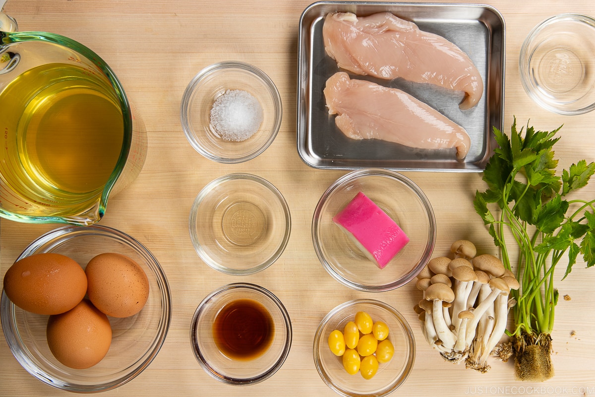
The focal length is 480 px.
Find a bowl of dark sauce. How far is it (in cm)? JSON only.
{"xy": [240, 334], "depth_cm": 36.5}
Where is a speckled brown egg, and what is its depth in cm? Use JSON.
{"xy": [79, 336], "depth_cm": 31.3}
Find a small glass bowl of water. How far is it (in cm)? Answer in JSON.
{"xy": [239, 224], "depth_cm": 37.2}
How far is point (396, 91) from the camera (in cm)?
36.0
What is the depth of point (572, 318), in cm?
36.6
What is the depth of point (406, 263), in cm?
36.6
